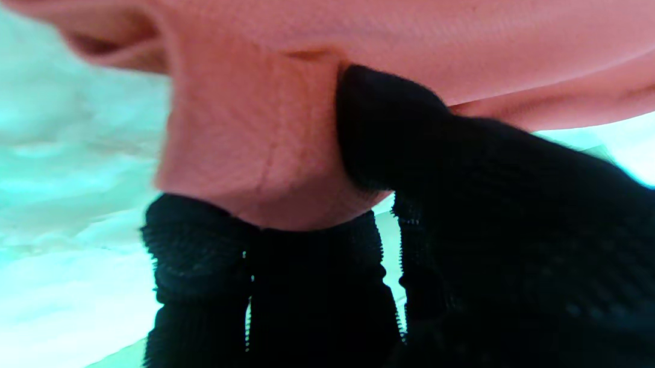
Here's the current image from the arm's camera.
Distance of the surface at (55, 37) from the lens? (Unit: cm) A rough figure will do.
Estimated at 7 centimetres.
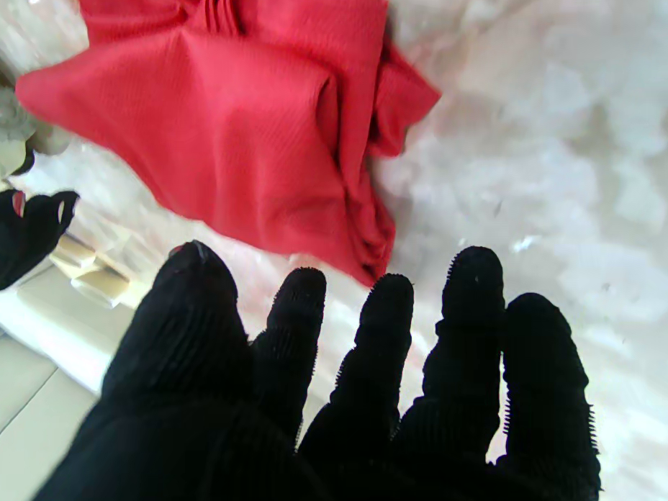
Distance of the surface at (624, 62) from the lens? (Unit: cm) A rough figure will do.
Estimated at 12 centimetres.
